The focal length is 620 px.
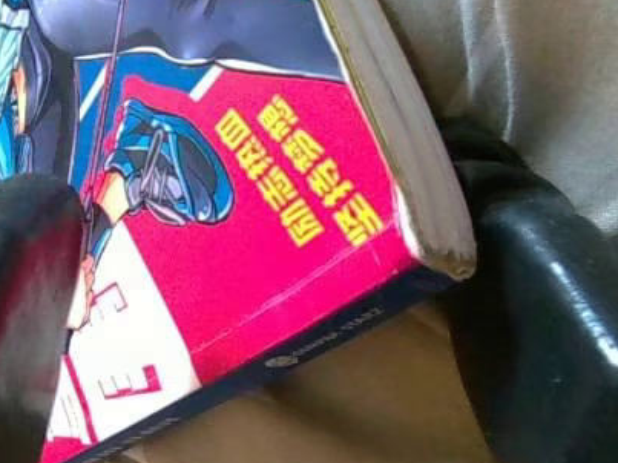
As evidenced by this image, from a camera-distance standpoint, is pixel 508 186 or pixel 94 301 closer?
pixel 508 186

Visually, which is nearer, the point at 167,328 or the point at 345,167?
the point at 345,167

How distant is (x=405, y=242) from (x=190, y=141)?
1.83 inches

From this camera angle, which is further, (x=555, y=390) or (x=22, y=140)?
(x=22, y=140)

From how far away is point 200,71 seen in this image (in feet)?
0.320

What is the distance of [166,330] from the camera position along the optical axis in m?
0.102

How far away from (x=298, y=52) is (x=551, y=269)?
0.041 meters

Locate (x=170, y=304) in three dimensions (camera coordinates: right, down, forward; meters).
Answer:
(-0.024, 0.012, 0.101)

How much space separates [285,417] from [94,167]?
6.4 centimetres

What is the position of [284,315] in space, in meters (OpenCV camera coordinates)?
(-0.004, 0.011, 0.080)

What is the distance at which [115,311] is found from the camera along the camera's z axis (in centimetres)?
11.4

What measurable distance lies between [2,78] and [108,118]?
5.9 centimetres

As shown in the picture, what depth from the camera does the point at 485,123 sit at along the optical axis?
92 millimetres

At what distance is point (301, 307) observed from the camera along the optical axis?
3.05 inches

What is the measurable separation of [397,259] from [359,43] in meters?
0.028

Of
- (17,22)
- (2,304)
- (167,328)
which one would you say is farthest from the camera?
(17,22)

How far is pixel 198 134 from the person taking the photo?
97mm

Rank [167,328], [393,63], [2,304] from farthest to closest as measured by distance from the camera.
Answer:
1. [167,328]
2. [393,63]
3. [2,304]

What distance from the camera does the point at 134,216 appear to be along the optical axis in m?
0.111

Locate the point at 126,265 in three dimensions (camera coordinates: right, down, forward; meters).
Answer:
(-0.035, 0.007, 0.112)

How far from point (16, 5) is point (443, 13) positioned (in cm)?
11.1

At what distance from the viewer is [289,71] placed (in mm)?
82

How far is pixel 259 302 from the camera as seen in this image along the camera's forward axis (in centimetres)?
8.4
